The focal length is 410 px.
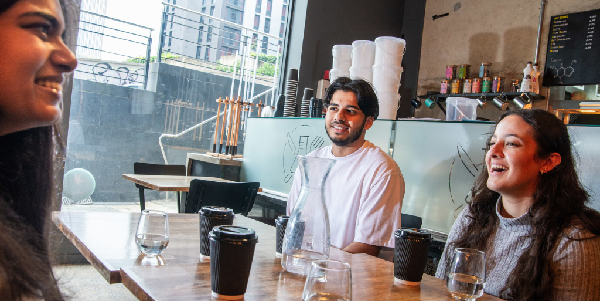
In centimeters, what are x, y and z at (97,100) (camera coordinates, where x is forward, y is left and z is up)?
(295, 146, 36)

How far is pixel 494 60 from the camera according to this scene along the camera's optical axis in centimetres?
430

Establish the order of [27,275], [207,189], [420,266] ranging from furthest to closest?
[207,189], [420,266], [27,275]

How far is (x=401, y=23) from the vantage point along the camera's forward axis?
15.7 feet

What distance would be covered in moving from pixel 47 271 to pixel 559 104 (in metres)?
4.46

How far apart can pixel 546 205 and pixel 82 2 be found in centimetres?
136

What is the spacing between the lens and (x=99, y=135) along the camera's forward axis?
10.1ft

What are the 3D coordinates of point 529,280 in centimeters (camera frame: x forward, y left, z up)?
(113, -63, -36)

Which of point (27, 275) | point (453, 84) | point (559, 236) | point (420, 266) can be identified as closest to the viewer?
point (27, 275)

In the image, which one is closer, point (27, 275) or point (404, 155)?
point (27, 275)

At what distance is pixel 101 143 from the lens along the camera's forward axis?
122 inches

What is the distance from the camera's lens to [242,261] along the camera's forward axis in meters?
0.69

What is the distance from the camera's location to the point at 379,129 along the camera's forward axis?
2381mm

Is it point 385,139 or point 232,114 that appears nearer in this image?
point 385,139

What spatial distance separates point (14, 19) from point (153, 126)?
3.33m

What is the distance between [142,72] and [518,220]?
2.83 metres

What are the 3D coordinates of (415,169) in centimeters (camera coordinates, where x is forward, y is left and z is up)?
(218, -61, -10)

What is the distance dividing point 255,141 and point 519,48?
2831 mm

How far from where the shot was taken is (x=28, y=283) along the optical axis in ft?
0.74

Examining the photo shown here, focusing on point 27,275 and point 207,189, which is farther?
point 207,189

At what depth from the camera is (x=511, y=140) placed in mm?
1353

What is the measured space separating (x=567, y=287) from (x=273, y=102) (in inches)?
130

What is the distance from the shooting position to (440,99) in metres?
4.53
